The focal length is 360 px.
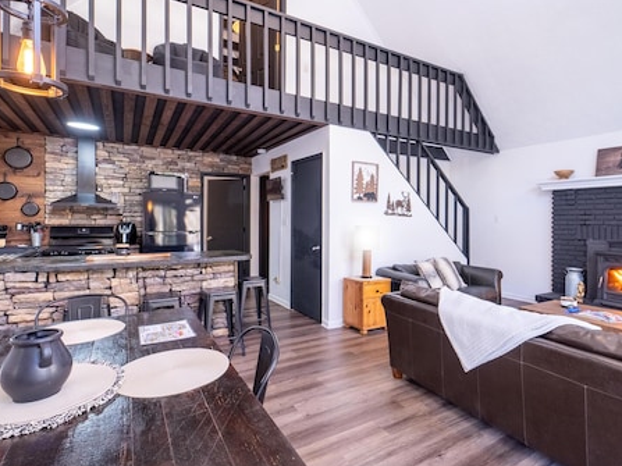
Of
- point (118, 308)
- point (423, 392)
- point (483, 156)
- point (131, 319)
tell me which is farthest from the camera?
point (483, 156)

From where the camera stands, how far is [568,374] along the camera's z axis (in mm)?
1762

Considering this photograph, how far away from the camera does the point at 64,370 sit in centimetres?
123

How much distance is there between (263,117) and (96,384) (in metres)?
3.48

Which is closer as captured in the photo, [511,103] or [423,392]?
[423,392]

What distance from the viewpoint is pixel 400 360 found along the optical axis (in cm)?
296

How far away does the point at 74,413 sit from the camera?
3.71ft

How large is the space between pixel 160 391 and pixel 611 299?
221 inches

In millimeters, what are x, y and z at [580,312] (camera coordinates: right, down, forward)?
(2662, 775, 3442)

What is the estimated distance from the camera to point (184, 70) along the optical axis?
3.52 metres

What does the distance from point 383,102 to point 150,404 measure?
594 centimetres

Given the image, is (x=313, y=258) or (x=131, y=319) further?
(x=313, y=258)

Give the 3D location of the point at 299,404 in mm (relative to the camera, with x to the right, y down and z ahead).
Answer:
(-72, 1234, 2636)

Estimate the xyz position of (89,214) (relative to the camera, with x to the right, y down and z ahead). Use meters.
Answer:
(-3.46, -0.30, 5.77)

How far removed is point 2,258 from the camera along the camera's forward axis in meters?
3.55

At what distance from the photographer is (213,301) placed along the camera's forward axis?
149 inches

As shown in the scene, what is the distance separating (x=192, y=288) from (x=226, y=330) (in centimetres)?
62

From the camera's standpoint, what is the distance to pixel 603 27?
3822 millimetres

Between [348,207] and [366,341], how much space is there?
1662 mm

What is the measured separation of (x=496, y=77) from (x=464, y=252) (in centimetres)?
280

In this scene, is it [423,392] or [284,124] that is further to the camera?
[284,124]

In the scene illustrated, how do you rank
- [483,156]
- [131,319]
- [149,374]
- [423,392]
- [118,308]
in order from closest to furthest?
[149,374] < [131,319] < [423,392] < [118,308] < [483,156]

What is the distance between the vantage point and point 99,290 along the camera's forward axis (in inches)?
135
